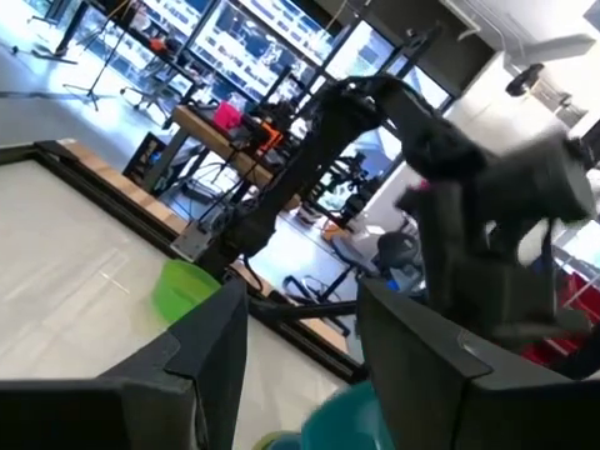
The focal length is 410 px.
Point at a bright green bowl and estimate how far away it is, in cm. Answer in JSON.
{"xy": [188, 285], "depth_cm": 59.1}
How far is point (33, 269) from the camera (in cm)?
47.9
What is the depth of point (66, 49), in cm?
346.0
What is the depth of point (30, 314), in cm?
42.7
